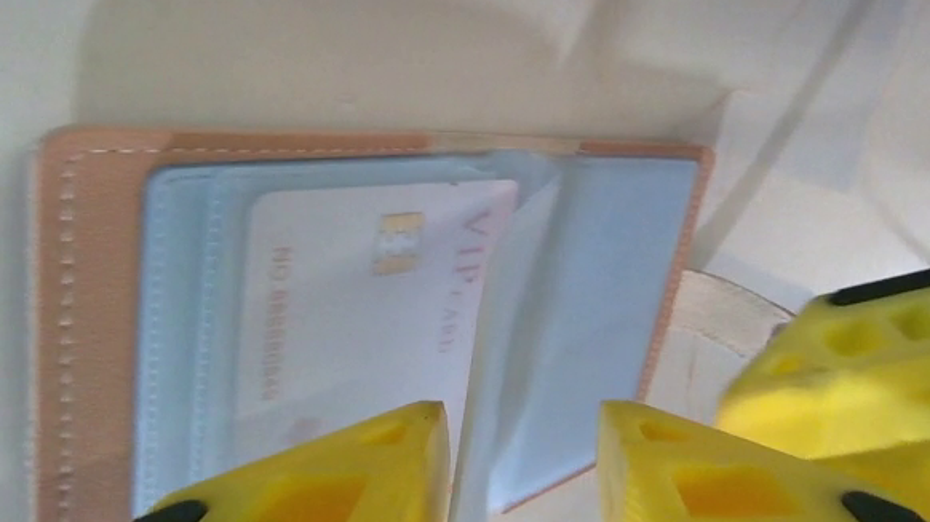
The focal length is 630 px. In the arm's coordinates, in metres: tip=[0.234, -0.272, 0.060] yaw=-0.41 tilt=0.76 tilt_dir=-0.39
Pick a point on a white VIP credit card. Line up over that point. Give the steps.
White VIP credit card: pixel (363, 278)
Where the gripper would land: (375, 318)
Error right in the picture ≈ -0.002 m
Error up in the picture ≈ 0.009 m
Picture right, in the arm's axes = (cos(yaw), sin(yaw)) = (cos(-0.41), sin(-0.41)) = (0.917, -0.399)
Picture up, in the arm's axes = (-sin(yaw), cos(yaw)) = (0.399, 0.917)
Move = error right * picture right + error up * picture up = -0.002 * (0.917, -0.399) + 0.009 * (0.399, 0.917) = (0.002, 0.009) m
Target = tip + move = (0.234, -0.272) + (0.002, 0.009) = (0.236, -0.263) m
Distance to move = sqrt(0.002^2 + 0.009^2) = 0.009 m
Lined up before moving (within 0.02 m)? 0.009 < 0.02, so yes
